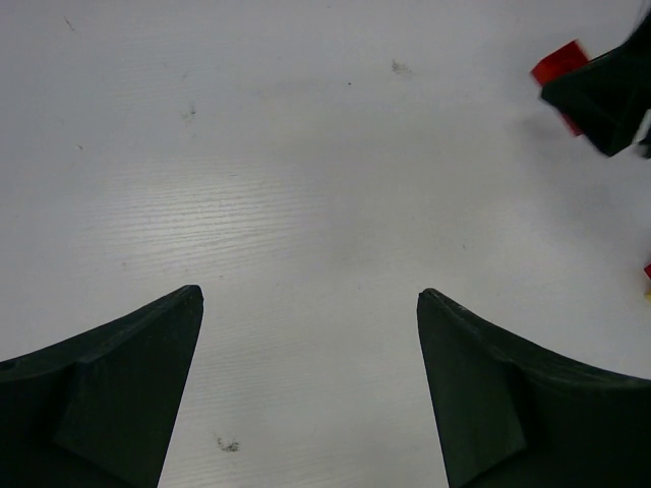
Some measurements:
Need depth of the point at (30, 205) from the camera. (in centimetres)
Looks like 31.2 cm.
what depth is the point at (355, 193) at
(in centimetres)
34.4 cm.
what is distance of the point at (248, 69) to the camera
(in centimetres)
35.2 cm.
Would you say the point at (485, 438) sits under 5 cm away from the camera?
no
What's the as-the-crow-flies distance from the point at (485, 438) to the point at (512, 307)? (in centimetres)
About 28.7 cm, straight-line.
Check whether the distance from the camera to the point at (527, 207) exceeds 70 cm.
no
